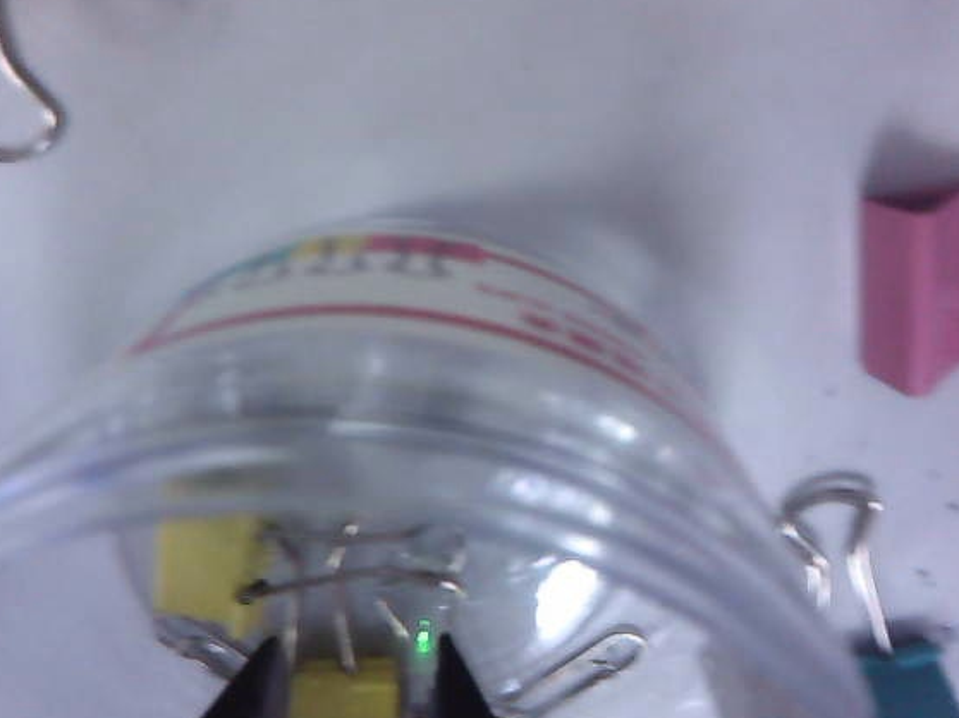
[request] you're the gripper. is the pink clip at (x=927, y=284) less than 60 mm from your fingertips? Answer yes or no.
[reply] no
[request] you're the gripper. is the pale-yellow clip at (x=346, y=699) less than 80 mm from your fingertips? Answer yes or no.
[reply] yes
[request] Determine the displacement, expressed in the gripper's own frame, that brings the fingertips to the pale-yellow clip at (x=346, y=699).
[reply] left by 7 mm, down by 39 mm, forward by 19 mm
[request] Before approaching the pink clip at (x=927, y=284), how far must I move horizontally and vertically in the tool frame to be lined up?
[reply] right by 70 mm, up by 36 mm
